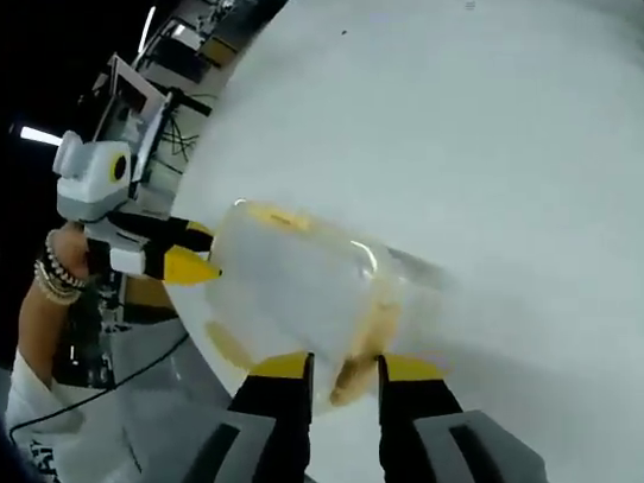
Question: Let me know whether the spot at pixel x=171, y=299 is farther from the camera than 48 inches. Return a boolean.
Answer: false

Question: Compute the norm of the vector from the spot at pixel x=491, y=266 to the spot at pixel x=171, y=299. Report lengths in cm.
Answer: Straight line: 61.0 centimetres.

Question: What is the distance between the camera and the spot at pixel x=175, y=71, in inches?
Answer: About 145.3 inches.

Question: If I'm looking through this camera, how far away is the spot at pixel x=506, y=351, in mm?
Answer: Roughly 120 millimetres.

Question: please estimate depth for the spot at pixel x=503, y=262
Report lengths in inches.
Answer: That's 5.3 inches.

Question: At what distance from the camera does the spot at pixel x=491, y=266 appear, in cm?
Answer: The camera is 14.1 centimetres from the spot at pixel x=491, y=266.

